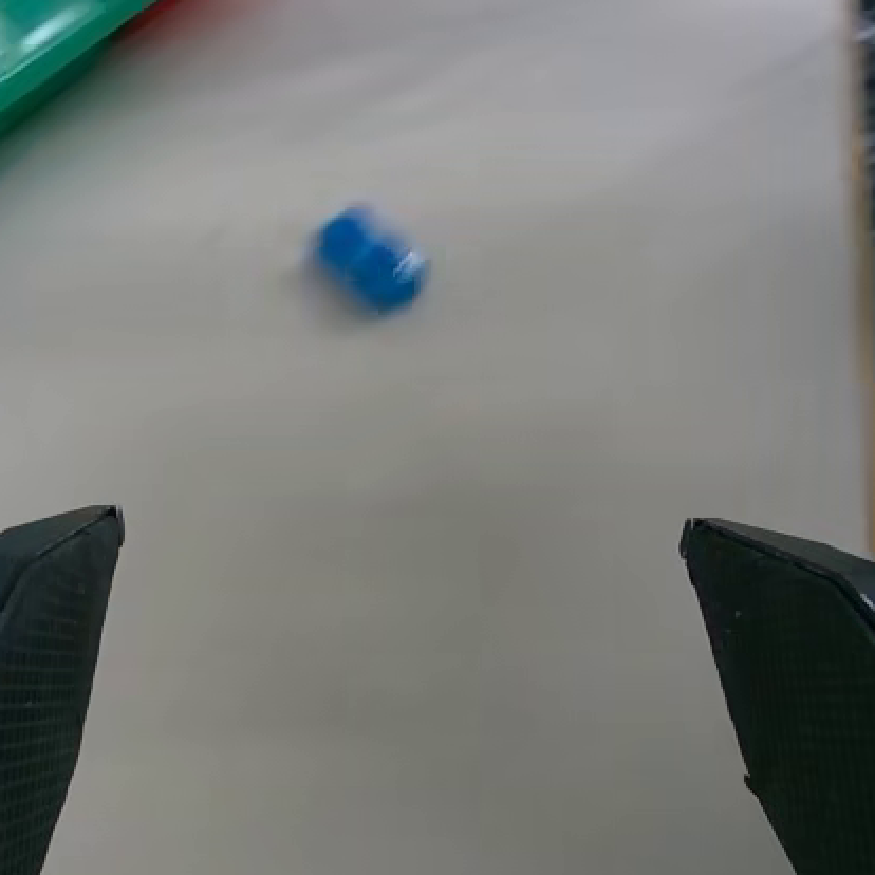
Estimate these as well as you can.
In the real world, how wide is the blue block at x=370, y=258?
0.019 m

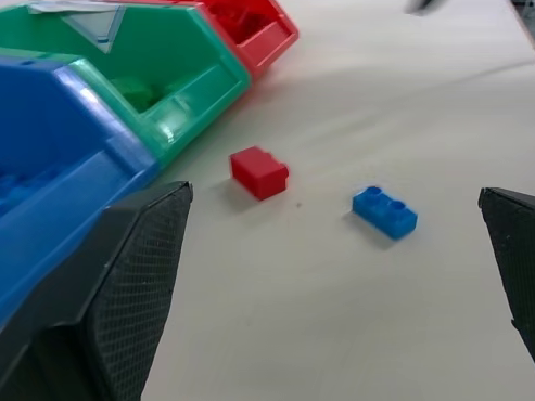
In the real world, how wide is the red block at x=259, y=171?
0.024 m

